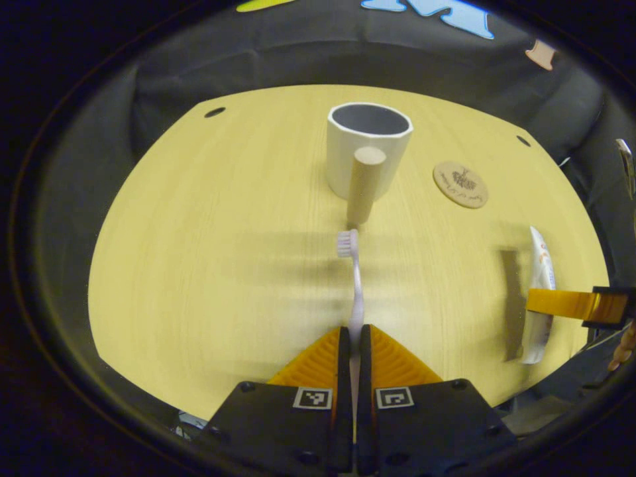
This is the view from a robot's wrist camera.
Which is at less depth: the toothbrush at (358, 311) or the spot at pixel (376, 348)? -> spot at pixel (376, 348)
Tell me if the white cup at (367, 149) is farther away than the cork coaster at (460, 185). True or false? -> false
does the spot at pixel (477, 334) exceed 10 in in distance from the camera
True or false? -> false
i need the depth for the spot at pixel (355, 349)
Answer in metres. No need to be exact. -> 0.12
